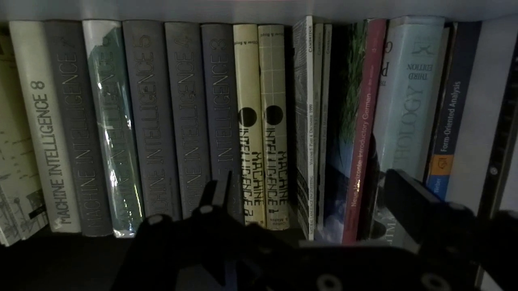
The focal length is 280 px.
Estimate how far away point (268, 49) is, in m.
0.31
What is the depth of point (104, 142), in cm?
32.1
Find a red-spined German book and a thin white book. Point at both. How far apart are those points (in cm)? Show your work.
Red-spined German book: pixel (373, 32), depth ≈ 26.2 cm
Thin white book: pixel (302, 28), depth ≈ 26.6 cm
Gap in the image plane ≈ 6.6 cm
Depth gap = 26.6 - 26.2 = 0.4 cm
Total distance = √(gap in the image plane² + depth gap²) = √(6.6² + 0.4²) = 6.6 cm
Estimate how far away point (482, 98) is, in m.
0.27
